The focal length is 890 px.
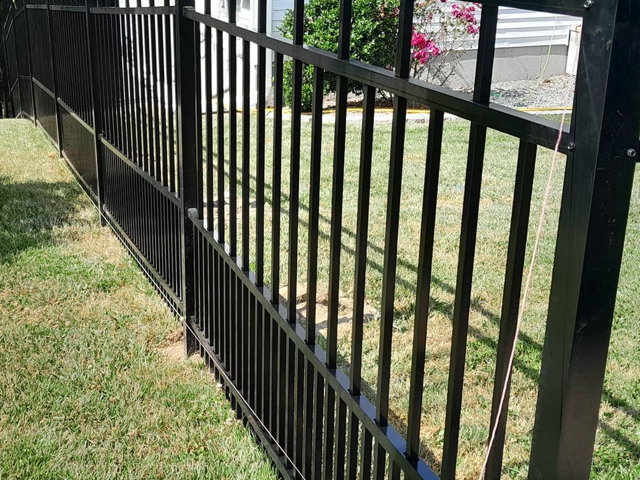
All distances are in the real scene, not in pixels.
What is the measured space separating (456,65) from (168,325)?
8284 mm

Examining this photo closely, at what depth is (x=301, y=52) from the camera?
269cm

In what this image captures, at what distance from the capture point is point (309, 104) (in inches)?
375

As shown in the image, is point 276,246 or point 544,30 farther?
point 544,30

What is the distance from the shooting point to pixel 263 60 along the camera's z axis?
10.5 ft

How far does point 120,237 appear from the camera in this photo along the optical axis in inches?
236

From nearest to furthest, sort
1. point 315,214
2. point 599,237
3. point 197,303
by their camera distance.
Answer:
point 599,237
point 315,214
point 197,303

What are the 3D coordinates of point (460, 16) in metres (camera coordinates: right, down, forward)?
(1.76, -2.82, 11.47)

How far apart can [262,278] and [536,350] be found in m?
1.69

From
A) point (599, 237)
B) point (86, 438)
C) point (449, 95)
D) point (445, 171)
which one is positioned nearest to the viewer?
point (599, 237)

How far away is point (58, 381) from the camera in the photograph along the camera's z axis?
3.98m

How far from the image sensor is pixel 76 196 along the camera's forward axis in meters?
7.14

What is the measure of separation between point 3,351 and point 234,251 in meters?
1.39

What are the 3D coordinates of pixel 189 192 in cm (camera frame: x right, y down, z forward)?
(-63, -23, 425)

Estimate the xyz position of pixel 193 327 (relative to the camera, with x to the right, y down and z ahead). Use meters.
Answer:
(-0.62, 0.43, 4.32)

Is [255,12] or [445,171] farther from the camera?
[255,12]

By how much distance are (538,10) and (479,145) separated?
1.22 feet

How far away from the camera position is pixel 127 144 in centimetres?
551

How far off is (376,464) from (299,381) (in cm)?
61

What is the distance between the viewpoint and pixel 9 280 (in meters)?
5.16

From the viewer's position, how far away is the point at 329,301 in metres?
2.68

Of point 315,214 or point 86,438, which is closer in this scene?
point 315,214

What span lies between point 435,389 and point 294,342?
47.2 inches
